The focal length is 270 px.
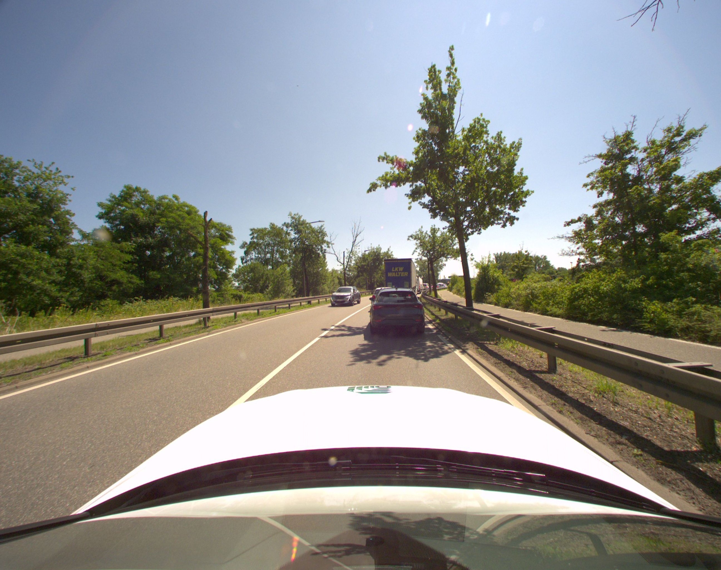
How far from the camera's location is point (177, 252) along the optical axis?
28934mm

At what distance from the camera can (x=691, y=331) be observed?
5.59m

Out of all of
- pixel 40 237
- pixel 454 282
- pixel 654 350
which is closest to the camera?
pixel 654 350

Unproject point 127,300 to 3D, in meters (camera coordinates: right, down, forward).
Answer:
(-18.41, 1.29, 20.85)

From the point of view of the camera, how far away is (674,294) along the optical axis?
6480 millimetres

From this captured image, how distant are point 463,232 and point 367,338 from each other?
7.07 m

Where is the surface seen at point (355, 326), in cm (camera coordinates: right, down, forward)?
(-39, 160, 1028)

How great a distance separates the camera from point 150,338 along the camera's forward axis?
785cm

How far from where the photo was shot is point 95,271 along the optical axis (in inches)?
741

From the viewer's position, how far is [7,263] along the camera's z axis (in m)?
13.6

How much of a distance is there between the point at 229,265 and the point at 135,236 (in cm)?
785

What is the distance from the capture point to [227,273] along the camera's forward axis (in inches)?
1126

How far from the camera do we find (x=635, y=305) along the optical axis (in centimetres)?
676

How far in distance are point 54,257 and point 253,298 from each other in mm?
14025

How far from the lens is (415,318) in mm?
7791

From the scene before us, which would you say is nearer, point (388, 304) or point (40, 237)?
point (388, 304)

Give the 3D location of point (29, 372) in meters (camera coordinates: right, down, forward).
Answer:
(-5.93, 1.56, 4.77)

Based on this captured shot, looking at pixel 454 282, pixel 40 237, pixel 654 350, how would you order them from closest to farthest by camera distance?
1. pixel 654 350
2. pixel 40 237
3. pixel 454 282

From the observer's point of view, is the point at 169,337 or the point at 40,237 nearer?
the point at 169,337

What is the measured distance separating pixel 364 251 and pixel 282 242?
16121 mm

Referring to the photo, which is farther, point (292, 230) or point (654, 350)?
point (292, 230)

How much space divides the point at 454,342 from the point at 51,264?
70.2 feet

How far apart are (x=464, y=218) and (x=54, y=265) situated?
2186 centimetres
